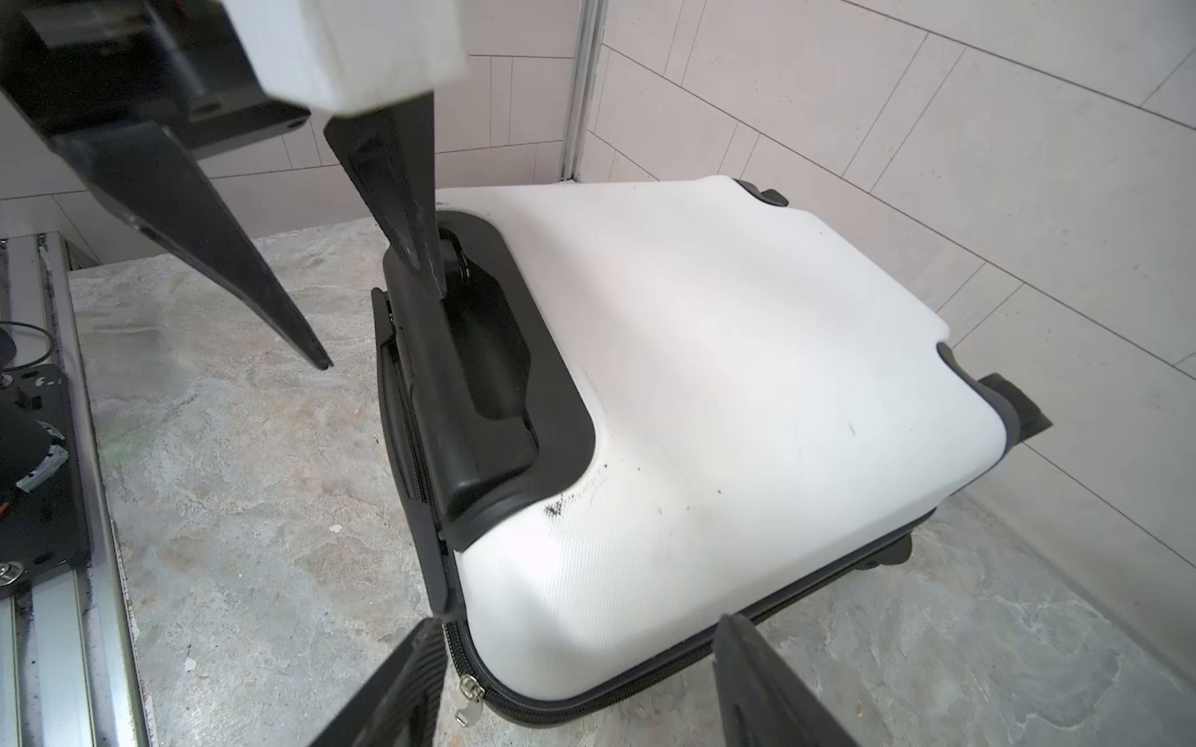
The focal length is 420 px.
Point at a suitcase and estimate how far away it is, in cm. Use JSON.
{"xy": [687, 416], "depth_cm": 19.2}
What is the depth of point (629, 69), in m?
0.677
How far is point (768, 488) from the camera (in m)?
0.180
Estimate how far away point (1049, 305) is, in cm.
41.2
